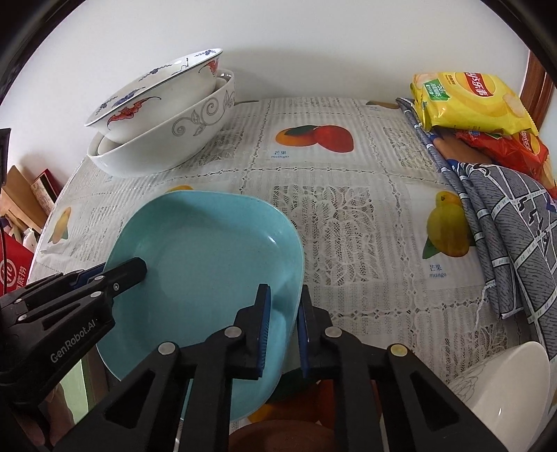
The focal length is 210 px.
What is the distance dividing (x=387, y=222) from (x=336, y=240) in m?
0.046

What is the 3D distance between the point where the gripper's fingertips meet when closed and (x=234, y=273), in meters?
0.037

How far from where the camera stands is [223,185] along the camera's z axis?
18.0 cm

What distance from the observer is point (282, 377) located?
0.350 ft

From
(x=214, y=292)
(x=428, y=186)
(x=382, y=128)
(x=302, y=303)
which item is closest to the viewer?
(x=302, y=303)

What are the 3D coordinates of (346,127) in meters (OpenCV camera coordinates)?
(0.074, -0.126, 0.217)

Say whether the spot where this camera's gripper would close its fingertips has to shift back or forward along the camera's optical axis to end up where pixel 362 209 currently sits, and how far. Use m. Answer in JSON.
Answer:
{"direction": "forward", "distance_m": 0.028}

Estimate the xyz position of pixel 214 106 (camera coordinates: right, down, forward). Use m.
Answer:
(-0.061, -0.118, 0.161)

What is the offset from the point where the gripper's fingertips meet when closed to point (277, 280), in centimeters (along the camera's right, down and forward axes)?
(-0.5, -0.9, 0.4)

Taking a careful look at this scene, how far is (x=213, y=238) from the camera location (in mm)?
153

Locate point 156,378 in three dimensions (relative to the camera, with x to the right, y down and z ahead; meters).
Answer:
(-0.039, 0.043, 0.047)

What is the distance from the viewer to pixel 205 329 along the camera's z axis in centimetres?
12.3

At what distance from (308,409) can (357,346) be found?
0.069 meters

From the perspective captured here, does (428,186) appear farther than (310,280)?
Yes

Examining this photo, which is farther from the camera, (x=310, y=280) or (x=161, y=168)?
(x=161, y=168)

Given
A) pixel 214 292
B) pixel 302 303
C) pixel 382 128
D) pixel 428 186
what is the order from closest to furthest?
pixel 302 303 → pixel 214 292 → pixel 428 186 → pixel 382 128

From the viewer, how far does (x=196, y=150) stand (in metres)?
0.188

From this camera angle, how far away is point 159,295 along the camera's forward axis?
13.5 centimetres

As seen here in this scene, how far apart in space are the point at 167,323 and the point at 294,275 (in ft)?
0.313

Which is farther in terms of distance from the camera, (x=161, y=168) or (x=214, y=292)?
(x=161, y=168)

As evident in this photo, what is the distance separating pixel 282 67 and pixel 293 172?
0.659 ft

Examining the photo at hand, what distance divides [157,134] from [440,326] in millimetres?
257

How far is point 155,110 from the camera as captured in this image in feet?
0.453

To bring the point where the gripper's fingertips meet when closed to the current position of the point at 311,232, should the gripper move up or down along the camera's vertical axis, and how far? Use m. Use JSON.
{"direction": "up", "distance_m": 0.040}

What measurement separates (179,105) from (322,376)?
22.0 centimetres

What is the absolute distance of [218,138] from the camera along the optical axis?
22.6 cm

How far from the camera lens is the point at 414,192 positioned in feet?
0.530
